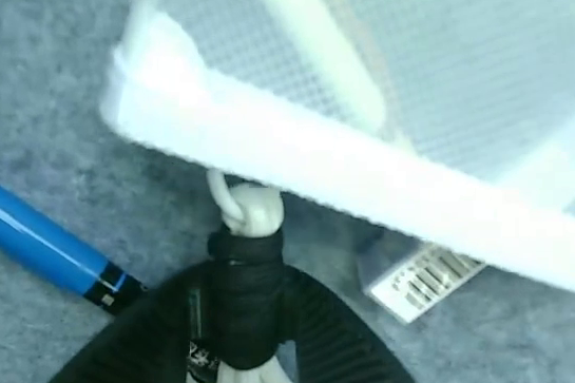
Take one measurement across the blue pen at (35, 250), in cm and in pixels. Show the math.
True span ≈ 1.2 cm
Opposite edges: (25, 266), (54, 223)
Apparent span = √((54 - 25)² + (266 - 223)²) = 52 px
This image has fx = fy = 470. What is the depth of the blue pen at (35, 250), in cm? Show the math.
Distance = focal length · true span / apparent span = 470 · 1.2 / 52 = 10.8 cm
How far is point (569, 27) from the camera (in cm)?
9.9
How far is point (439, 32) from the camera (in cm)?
10.0
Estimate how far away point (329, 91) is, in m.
0.101
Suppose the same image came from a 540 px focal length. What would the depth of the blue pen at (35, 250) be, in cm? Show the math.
Distance = focal length · true span / apparent span = 540 · 1.2 / 52 = 12.5 cm
